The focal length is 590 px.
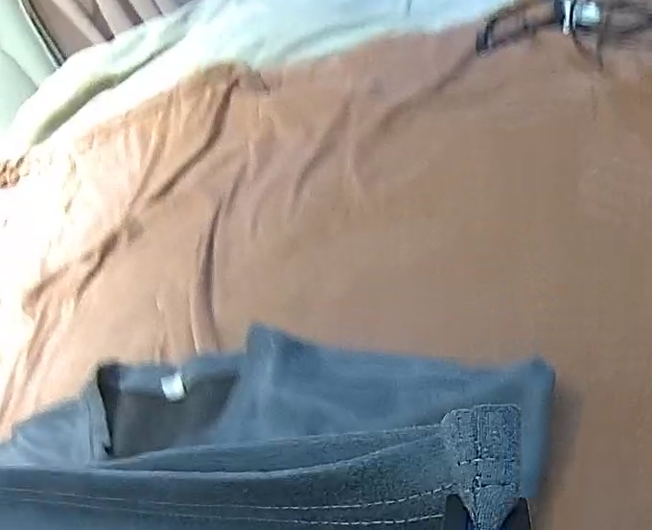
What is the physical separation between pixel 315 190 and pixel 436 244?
5.90 inches

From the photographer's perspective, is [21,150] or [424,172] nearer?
[424,172]

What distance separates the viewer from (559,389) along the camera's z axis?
281 mm

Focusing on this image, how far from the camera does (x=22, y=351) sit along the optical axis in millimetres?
584

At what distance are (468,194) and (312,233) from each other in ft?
0.398

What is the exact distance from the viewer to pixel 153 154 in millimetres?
760

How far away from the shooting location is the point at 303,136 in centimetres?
60.2

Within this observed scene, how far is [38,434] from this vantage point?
0.440 m

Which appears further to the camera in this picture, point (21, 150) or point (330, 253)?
point (21, 150)

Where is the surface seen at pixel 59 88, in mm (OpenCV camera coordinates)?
(-501, -333, 1036)

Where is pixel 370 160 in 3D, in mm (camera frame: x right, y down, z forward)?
(35, -87, 514)

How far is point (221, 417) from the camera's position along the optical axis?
1.186 ft

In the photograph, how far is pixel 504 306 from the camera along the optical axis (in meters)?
0.334

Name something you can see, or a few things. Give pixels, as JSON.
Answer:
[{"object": "dark cable", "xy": [645, 23]}]

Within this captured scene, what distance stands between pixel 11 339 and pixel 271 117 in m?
0.369

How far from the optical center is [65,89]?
1025 millimetres

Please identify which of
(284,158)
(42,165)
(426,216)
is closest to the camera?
(426,216)

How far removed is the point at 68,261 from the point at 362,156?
36.2 cm
